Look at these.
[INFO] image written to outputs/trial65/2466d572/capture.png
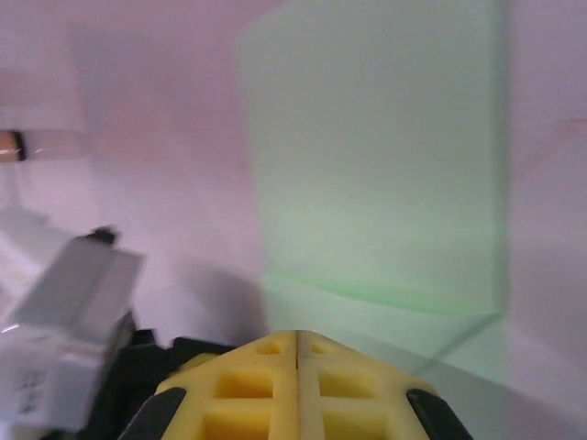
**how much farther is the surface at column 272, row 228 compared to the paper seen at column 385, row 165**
4.4 centimetres

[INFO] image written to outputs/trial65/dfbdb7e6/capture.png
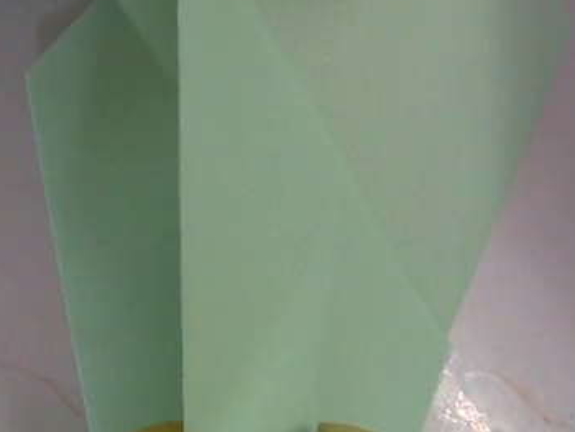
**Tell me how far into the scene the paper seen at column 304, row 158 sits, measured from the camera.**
10.1 centimetres

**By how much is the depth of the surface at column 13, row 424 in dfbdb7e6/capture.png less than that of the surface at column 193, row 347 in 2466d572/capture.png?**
6.0 centimetres

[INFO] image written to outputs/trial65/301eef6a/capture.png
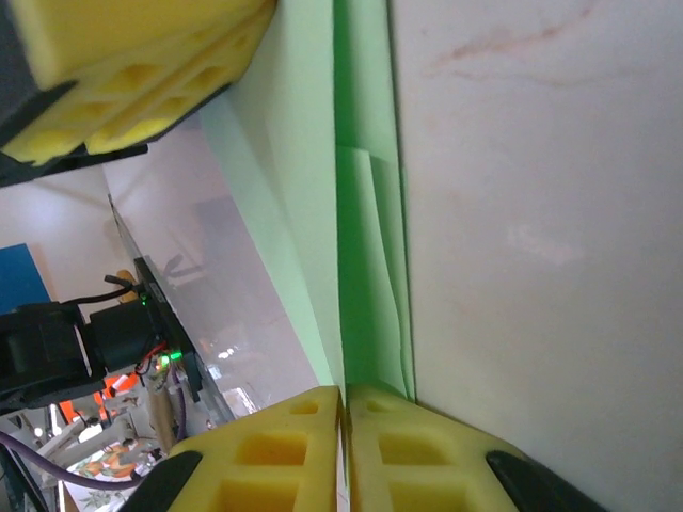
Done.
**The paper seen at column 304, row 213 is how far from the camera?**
9.5 centimetres

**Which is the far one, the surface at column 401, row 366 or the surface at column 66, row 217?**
the surface at column 66, row 217

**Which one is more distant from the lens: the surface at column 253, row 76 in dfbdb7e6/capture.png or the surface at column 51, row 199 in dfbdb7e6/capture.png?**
the surface at column 51, row 199 in dfbdb7e6/capture.png

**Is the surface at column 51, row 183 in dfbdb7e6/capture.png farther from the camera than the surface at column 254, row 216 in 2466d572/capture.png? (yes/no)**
no

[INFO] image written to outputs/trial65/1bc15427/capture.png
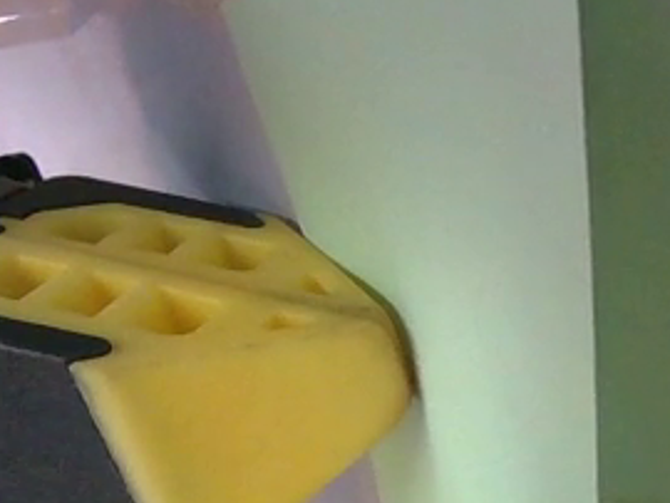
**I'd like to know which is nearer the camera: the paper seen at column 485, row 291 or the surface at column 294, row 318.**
the paper seen at column 485, row 291

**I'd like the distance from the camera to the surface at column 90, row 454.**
12.3 centimetres

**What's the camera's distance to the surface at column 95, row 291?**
13.9 centimetres

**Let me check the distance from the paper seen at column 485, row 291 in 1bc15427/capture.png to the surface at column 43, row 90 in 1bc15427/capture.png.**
25.7 centimetres

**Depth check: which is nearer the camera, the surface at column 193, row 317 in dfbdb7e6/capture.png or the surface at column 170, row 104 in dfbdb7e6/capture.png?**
the surface at column 193, row 317 in dfbdb7e6/capture.png

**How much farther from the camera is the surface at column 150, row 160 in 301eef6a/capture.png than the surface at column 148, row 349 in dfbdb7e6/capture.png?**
13.8 centimetres

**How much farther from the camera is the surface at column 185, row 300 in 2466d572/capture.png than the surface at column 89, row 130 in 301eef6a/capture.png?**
15.0 centimetres

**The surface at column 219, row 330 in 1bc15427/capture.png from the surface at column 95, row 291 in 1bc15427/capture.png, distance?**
2.2 centimetres

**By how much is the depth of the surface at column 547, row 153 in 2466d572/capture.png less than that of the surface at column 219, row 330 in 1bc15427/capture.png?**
4.1 centimetres

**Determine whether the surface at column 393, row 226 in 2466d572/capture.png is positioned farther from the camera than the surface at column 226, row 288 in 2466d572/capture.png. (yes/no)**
no

